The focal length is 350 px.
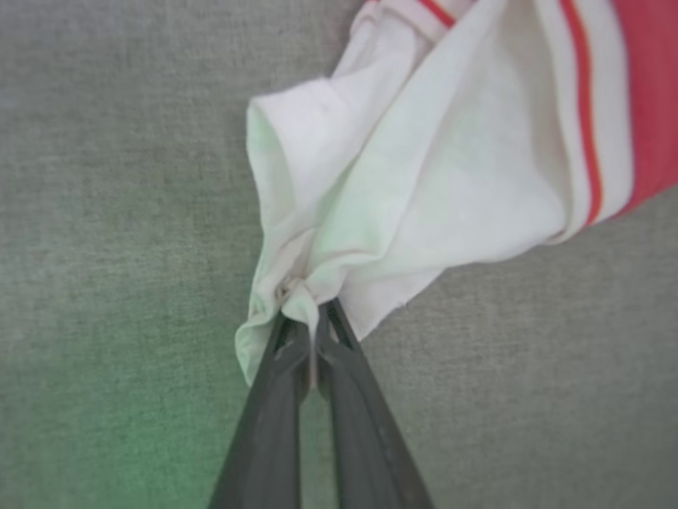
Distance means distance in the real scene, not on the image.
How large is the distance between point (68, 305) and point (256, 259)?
2.17 inches

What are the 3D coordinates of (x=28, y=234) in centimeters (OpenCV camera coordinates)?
(-8.9, -0.6, 9.1)

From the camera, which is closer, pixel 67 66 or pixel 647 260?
pixel 67 66

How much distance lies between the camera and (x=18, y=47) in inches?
3.66

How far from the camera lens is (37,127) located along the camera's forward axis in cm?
9.2

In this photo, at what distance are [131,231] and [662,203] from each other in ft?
0.587

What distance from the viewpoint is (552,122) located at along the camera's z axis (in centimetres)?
10.6

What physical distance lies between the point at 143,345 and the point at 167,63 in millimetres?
84

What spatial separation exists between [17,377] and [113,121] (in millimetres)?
79

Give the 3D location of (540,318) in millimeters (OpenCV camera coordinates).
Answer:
(67, 21, 121)

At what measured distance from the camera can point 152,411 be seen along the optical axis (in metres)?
0.098

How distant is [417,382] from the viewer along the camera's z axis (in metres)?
0.113

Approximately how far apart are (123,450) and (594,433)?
15.7cm

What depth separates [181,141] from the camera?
0.322ft

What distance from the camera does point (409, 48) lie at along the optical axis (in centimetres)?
9.4

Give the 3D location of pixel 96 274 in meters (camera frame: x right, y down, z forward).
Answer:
(-0.069, 0.006, 0.094)

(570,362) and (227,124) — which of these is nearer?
(227,124)

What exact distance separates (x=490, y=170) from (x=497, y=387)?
0.231 ft

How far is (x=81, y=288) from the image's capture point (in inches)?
3.68

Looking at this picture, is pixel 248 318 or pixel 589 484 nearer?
pixel 248 318

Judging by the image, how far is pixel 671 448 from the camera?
135mm
